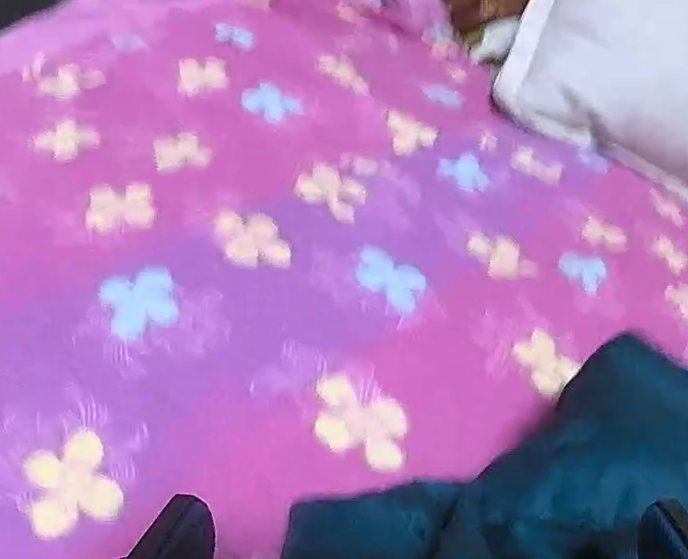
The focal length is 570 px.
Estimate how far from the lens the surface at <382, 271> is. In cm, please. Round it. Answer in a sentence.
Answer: As far as I can tell, the surface at <382, 271> is 29 cm from the camera.
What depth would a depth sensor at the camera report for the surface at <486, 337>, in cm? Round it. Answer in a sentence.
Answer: The distance from the camera to the surface at <486, 337> is 27 cm.
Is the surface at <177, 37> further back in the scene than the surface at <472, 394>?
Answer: Yes
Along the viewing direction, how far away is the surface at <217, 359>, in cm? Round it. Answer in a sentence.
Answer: The range from the camera to the surface at <217, 359> is 23 cm.
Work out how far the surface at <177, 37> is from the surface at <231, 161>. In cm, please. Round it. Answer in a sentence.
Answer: A straight line from the surface at <177, 37> to the surface at <231, 161> would be 17 cm long.
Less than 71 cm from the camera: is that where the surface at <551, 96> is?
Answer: Yes
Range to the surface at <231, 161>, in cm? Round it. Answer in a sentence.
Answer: Seen from the camera, the surface at <231, 161> lies at a depth of 33 cm.
